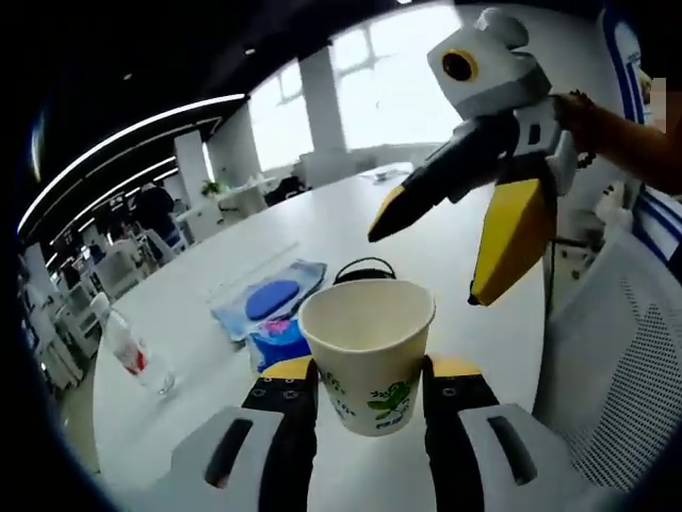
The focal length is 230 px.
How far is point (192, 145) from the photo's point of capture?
12.368 ft

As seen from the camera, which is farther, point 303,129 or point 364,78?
point 303,129

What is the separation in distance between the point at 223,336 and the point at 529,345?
0.45 meters

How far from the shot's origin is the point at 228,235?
2.688 ft

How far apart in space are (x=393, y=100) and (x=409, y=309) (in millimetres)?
2689

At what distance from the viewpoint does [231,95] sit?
278.5cm

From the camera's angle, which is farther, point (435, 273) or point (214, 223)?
point (214, 223)

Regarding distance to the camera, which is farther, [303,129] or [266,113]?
[266,113]

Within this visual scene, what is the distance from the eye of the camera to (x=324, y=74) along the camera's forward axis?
2.24 m

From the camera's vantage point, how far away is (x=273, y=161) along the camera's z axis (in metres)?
3.69

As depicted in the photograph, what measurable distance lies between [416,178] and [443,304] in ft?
0.68

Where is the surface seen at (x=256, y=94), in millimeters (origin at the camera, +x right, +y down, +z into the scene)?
(-2045, -3212, 3088)

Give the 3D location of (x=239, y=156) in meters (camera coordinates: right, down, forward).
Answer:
(-2.849, -2.434, 4.235)

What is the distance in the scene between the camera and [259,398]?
0.227ft

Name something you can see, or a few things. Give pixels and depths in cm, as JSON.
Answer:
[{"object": "table", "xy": [352, 219], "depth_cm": 68.4}, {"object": "paper cup", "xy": [369, 351], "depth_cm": 7.6}]

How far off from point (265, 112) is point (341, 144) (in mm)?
1947

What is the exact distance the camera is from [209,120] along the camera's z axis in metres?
3.64

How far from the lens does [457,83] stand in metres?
0.11
